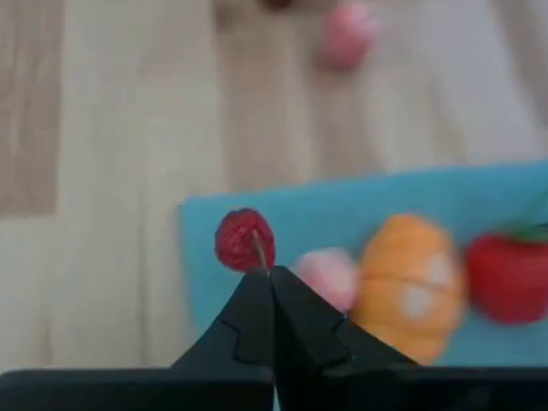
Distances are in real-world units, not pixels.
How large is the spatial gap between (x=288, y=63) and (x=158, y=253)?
0.429 ft

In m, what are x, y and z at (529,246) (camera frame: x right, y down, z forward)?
(0.104, 0.017, 0.179)

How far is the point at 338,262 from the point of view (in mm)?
174

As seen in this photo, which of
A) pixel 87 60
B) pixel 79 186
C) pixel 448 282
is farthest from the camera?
pixel 87 60

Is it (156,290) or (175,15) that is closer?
(156,290)

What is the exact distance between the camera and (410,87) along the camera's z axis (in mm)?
245

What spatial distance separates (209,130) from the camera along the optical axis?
8.62 inches

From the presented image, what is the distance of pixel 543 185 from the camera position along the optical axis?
0.219m

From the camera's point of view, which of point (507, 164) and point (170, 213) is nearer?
point (170, 213)

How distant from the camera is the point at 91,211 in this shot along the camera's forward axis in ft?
0.642

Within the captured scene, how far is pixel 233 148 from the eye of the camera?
0.713 feet

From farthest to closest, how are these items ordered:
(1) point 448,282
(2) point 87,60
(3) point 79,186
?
(2) point 87,60
(3) point 79,186
(1) point 448,282

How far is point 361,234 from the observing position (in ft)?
0.661

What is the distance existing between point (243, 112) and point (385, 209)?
9.0 cm

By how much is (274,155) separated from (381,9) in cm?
12.1

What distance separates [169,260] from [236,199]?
0.044 meters

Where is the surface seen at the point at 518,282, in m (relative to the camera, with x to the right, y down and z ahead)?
(0.098, 0.031, 0.177)

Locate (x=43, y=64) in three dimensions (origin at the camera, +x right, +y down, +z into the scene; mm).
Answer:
(-130, -80, 218)

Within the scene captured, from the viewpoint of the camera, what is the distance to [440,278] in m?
0.168

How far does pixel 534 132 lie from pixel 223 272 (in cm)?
19.3

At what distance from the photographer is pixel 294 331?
74 mm

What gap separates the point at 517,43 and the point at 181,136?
0.211m

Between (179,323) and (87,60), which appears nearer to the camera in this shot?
(179,323)
